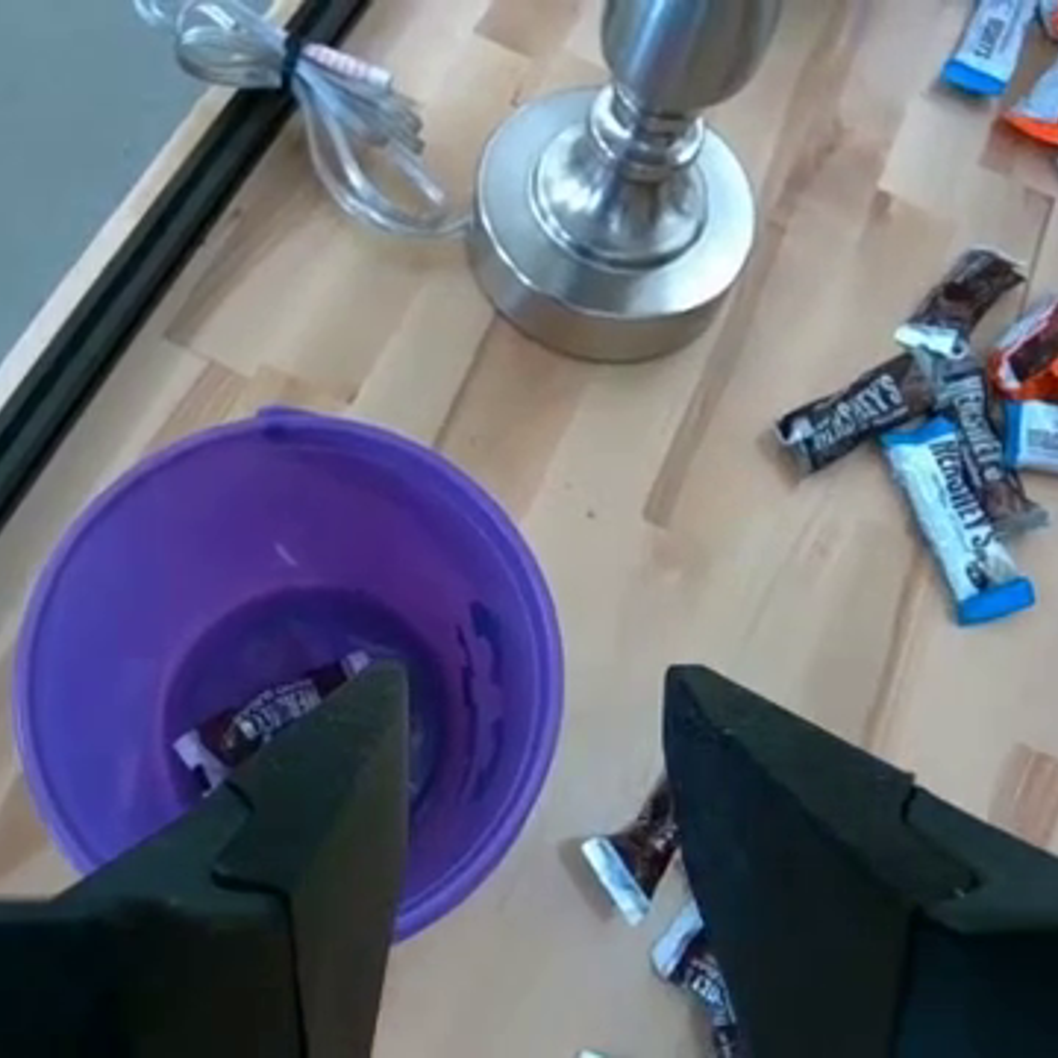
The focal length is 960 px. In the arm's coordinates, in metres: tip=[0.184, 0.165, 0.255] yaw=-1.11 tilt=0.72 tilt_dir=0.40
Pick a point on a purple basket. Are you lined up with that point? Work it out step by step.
Purple basket: pixel (286, 662)
Spot straight below the gripper: (460, 824)
Gap right in the image ≈ -0.064 m
Gap up in the image ≈ 0.066 m
Image right, in the arm's axes = (cos(yaw), sin(yaw)) = (cos(-1.11), sin(-1.11)) = (0.445, -0.896)
Image up, in the arm's axes = (-sin(yaw), cos(yaw)) = (0.896, 0.445)
Move = gap right × image right + gap up × image up = -0.064 × (0.445, -0.896) + 0.066 × (0.896, 0.445) = (0.031, 0.087) m
Target = tip + move = (0.184, 0.165) + (0.031, 0.087) = (0.215, 0.252) m
Length of the move = √(0.031² + 0.087²) = 0.092 m
Lined up (within 0.02 m)? 0.092 ≥ 0.02, so no
